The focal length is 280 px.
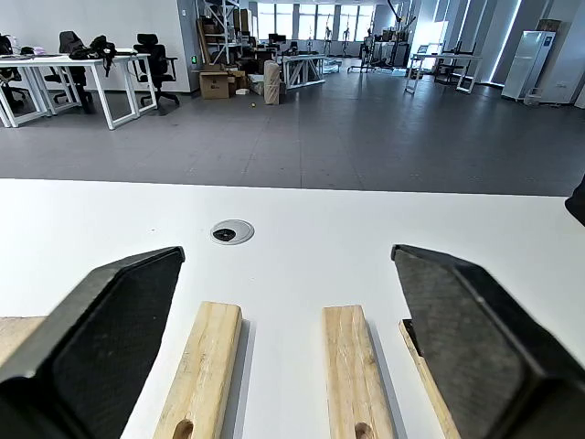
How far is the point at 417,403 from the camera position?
0.654ft

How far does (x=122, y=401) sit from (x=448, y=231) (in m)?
0.406

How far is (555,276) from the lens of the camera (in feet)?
1.021

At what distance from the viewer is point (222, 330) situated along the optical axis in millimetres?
221

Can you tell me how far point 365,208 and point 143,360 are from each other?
1.284 ft

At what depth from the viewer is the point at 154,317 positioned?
77 mm

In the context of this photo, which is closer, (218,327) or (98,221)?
(218,327)

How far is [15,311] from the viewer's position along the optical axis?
253mm

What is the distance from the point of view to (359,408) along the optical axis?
0.178m

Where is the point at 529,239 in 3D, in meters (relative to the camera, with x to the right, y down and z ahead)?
(0.318, 0.003, 0.369)

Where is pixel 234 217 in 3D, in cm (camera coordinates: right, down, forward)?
(-8.0, -2.8, 39.4)

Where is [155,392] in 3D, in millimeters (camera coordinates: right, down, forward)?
(-97, 113, 201)

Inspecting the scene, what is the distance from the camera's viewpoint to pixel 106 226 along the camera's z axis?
1.203 feet

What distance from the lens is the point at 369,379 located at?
19.2 cm

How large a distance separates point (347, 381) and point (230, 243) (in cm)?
21.2

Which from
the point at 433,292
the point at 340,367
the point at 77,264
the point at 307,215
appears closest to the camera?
the point at 433,292

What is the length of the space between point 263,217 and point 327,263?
12.6 cm

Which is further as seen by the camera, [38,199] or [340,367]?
[38,199]

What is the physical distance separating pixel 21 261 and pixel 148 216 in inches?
5.61

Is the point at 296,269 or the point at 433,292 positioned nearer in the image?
the point at 433,292

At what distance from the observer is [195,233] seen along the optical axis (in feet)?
1.178

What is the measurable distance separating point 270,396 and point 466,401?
0.559ft

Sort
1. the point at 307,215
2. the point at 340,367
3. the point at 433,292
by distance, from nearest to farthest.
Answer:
the point at 433,292 → the point at 340,367 → the point at 307,215
